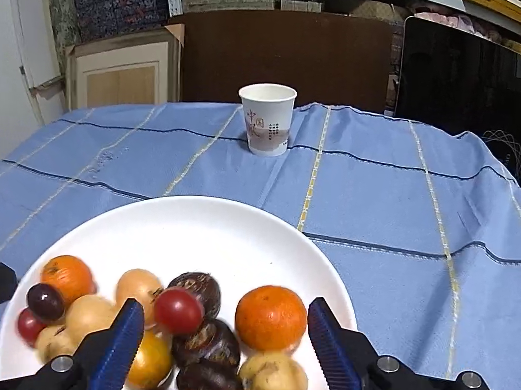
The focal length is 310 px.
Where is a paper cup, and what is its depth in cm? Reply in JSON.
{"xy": [267, 118], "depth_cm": 36.3}
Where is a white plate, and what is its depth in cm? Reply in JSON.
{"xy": [204, 228], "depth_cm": 27.5}
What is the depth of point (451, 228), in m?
0.277
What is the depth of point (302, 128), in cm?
45.3
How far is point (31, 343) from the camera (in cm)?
18.7
